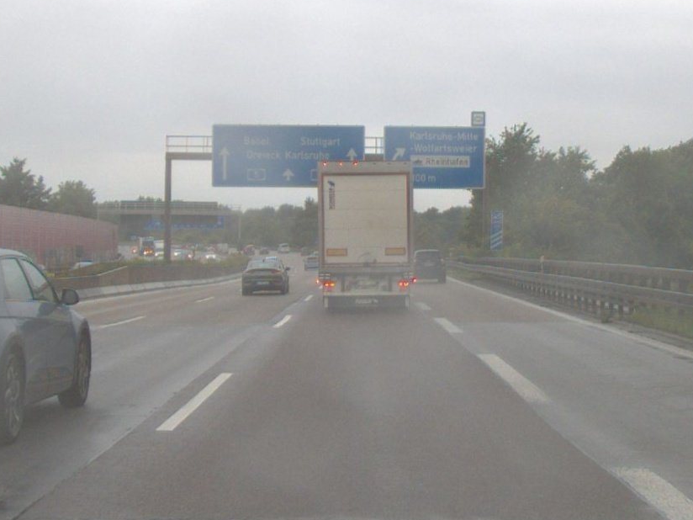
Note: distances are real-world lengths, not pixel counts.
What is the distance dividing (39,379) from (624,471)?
528 centimetres

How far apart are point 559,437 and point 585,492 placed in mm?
3112

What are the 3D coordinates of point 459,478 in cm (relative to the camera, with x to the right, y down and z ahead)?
(80, 147, 960)

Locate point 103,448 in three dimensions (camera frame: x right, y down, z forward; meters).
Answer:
(-1.98, 1.46, 11.13)

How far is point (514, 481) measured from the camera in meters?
9.43

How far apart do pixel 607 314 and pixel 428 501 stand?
76.8 feet

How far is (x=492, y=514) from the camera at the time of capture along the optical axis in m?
8.17

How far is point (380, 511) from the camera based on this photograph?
8311 millimetres

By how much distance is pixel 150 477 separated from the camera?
31.7ft

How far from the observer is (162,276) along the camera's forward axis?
263ft

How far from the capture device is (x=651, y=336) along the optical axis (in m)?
25.4

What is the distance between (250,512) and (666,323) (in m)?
20.0

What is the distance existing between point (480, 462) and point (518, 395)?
216 inches

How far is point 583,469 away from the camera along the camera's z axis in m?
10.0

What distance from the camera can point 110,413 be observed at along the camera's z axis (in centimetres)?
1390

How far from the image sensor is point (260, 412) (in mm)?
13725

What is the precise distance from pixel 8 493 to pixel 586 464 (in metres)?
4.20

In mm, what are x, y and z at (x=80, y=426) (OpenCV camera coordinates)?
(-2467, 1472, 12678)
